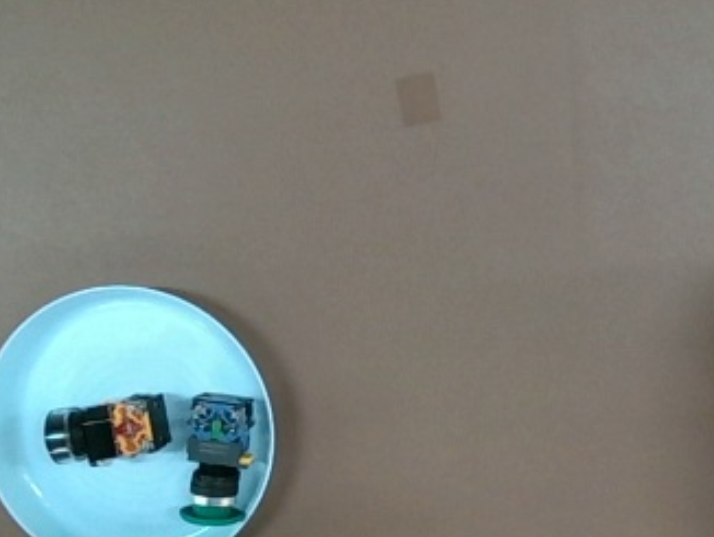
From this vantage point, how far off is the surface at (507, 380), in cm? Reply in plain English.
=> Along the camera's viewing axis, the surface at (507, 380) is 52.6 centimeters out.
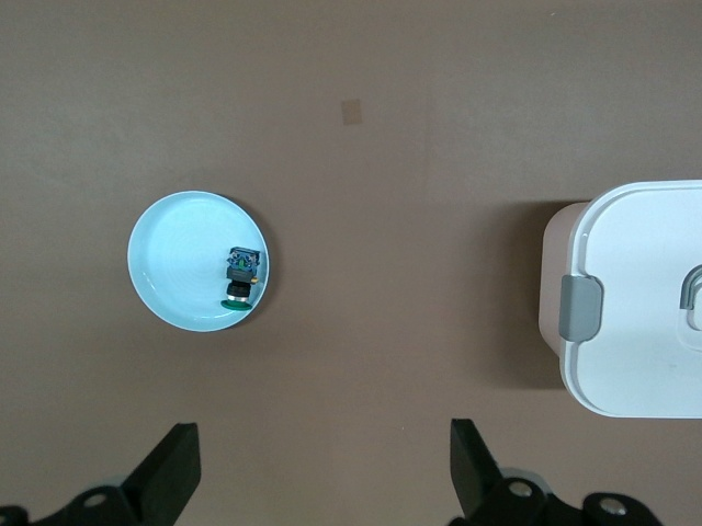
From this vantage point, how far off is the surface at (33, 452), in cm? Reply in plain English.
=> Along the camera's viewing axis, the surface at (33, 452) is 62.1 centimeters out.
